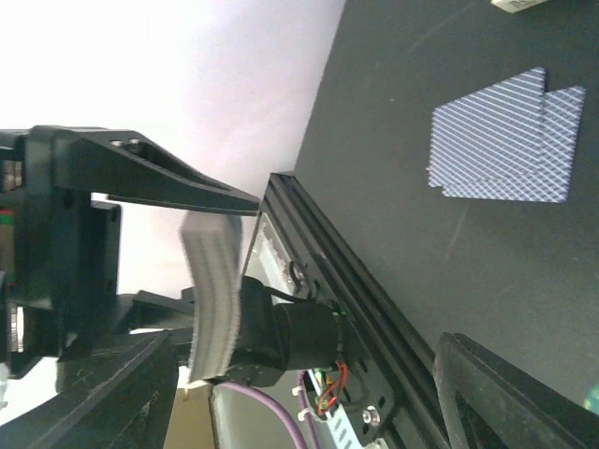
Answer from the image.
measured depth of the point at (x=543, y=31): 21.0 centimetres
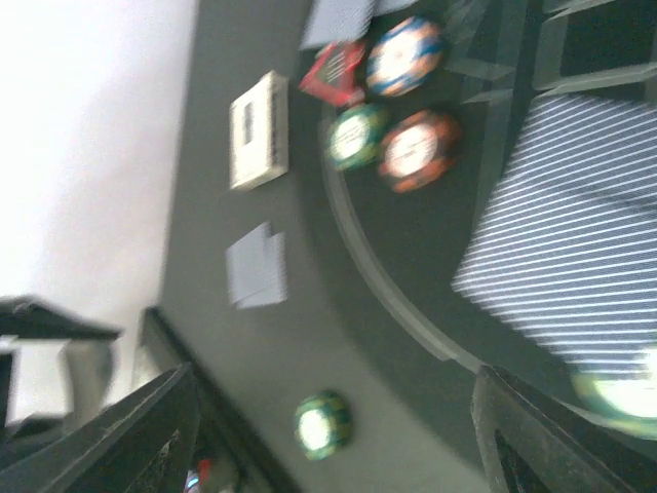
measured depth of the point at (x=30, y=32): 52.7 centimetres
